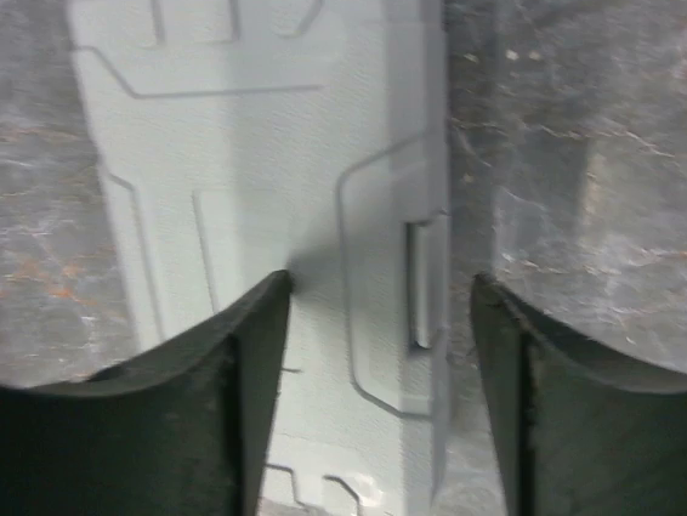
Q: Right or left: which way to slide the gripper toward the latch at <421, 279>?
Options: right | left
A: right
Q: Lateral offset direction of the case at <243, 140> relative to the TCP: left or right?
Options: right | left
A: left
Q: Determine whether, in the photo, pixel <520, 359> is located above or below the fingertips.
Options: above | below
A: below
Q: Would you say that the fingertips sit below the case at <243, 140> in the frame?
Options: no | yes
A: yes
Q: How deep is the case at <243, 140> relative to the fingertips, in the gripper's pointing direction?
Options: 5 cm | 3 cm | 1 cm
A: 3 cm
